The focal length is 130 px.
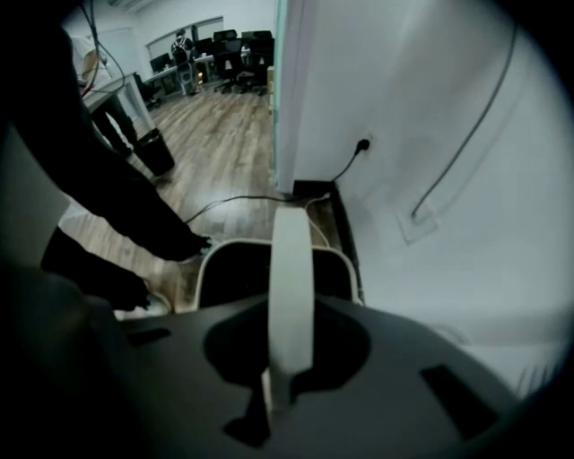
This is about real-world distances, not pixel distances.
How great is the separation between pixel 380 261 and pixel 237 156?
93.8 cm

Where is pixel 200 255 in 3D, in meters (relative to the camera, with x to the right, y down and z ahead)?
(-0.350, 0.115, 0.479)

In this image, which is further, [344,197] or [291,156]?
[344,197]

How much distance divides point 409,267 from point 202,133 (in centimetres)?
156.5

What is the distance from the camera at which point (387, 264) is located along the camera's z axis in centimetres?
31.0

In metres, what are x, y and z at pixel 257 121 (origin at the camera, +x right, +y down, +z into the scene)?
(-0.280, -0.971, 1.045)

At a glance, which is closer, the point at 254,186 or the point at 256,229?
the point at 256,229

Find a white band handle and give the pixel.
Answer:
(292, 270)

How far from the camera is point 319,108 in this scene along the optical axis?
0.324 metres

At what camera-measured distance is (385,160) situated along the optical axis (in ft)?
0.984

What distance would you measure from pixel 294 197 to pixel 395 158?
0.471 metres

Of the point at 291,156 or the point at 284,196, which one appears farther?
the point at 284,196

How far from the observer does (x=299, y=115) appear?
0.346 metres

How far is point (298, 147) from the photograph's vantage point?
45.4 centimetres

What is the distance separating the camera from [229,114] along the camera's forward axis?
113.3cm

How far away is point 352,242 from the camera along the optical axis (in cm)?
49.5

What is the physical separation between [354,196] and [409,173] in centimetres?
24.9

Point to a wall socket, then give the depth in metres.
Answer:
(364, 143), 0.356 metres

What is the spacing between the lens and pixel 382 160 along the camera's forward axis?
12.18 inches
